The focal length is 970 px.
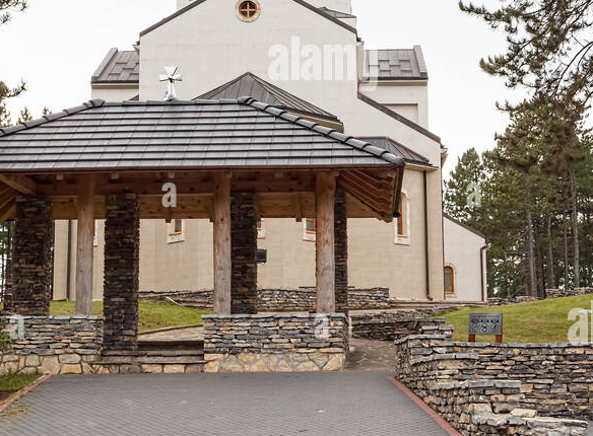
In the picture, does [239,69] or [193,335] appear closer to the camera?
[193,335]

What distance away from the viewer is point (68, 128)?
680 inches

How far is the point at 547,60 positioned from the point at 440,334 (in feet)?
27.0

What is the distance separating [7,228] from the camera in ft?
197

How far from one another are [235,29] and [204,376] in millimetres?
17479

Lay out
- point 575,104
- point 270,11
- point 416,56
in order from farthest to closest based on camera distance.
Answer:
point 416,56 → point 270,11 → point 575,104

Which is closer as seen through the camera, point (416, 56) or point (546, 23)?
point (546, 23)

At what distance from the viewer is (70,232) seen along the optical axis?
31.8 meters

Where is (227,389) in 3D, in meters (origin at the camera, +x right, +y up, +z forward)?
(-0.96, -2.42, 14.14)

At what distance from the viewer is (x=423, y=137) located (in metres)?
32.5

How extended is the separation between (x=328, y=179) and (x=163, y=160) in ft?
9.24

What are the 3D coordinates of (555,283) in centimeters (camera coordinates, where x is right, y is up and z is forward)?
(1747, -435, 6561)

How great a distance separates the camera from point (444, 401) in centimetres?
1248

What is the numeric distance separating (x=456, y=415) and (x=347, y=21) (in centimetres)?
2362

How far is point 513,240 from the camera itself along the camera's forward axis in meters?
58.7

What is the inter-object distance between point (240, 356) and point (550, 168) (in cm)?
830

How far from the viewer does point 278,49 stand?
30.8m

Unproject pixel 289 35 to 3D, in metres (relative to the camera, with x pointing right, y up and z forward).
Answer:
(-0.21, 5.87, 30.81)

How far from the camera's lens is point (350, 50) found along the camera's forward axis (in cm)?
3142

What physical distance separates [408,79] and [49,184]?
22.5 metres

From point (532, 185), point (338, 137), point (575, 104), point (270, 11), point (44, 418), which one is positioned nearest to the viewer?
point (44, 418)

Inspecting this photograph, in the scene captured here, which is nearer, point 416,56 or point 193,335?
point 193,335

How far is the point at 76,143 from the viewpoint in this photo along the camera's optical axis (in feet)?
54.9
